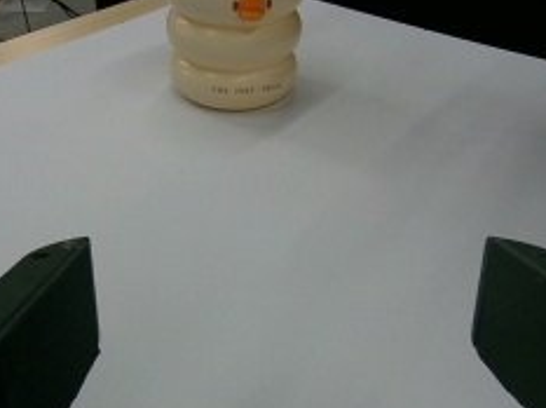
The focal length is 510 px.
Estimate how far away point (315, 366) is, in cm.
22.9
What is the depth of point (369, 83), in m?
0.441
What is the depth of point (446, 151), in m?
0.365
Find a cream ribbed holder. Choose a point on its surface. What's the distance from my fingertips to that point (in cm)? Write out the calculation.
Where the fingertips would meet: at (289, 263), depth ≈ 11.4 cm
Cream ribbed holder: at (237, 26), depth ≈ 34.7 cm
Forward = object depth - fingertip depth = 34.7 - 11.4 = 23.3 cm
Right of the fingertips ≈ -1.5 cm
Down from the fingertips ≈ -14.6 cm
Straight-line distance = √(forward² + right² + down²) = √(23.3² + (-1.5)² + (-14.6)²) = 27.5 cm
